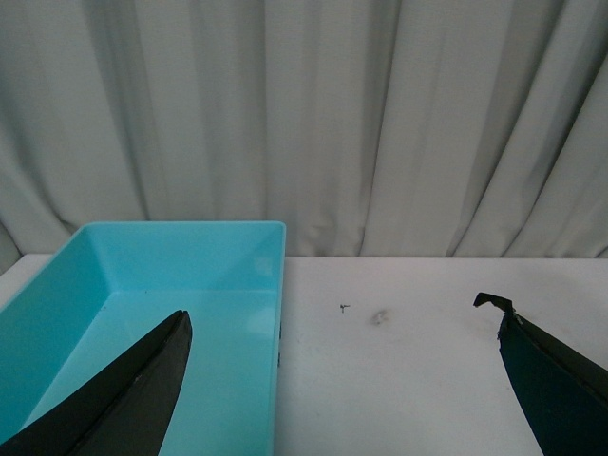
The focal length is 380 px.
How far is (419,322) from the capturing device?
463mm

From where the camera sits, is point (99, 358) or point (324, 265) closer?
point (99, 358)

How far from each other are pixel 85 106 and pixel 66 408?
450 mm

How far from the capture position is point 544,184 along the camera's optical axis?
49.4cm

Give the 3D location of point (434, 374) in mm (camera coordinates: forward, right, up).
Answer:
(397, 138, -148)

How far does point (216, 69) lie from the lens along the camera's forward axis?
1.356ft

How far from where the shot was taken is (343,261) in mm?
575

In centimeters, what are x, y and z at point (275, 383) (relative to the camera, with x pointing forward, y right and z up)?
(28.2, -2.1, -11.2)

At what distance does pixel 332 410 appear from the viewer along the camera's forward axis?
36.0 cm

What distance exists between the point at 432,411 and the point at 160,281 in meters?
0.36

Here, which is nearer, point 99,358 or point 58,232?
point 99,358

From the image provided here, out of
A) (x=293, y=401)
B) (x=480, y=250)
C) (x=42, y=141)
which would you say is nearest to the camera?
(x=293, y=401)

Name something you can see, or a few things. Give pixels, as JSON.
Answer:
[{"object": "turquoise box", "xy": [171, 275]}]

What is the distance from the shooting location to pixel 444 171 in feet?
1.55

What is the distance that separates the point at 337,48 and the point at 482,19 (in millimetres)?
143

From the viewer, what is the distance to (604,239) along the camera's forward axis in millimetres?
557

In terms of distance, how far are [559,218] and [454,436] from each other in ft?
1.15

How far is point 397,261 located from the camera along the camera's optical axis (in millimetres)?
576
